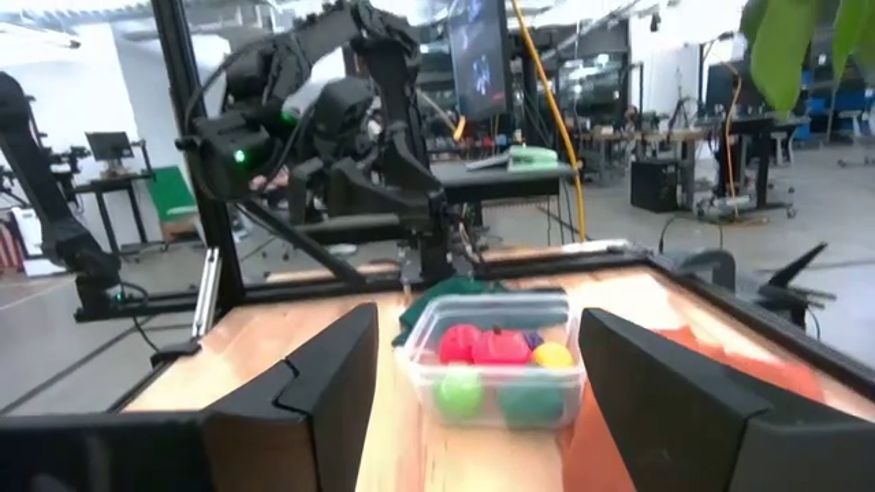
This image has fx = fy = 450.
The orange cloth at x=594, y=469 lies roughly 24.8 cm from the fingertips.
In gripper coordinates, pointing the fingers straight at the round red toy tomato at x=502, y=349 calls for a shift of 5.3 cm to the right and 18.2 cm down.
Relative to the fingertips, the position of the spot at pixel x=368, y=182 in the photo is higher.
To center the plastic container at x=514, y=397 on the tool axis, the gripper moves 5.6 cm to the right and 19.1 cm down.
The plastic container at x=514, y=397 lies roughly 29.1 cm from the fingertips.
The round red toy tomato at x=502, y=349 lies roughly 33.0 cm from the fingertips.
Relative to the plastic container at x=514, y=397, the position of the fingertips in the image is higher.
